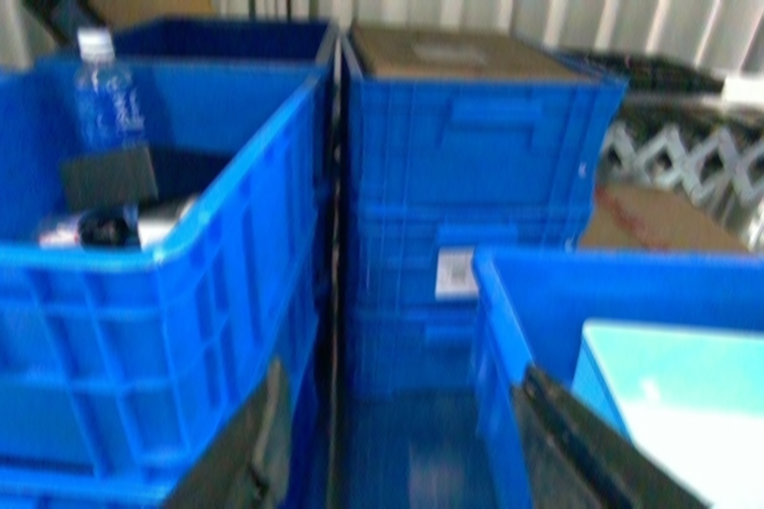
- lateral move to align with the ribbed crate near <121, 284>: 111mm to the left.
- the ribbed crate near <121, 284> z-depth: 236mm.
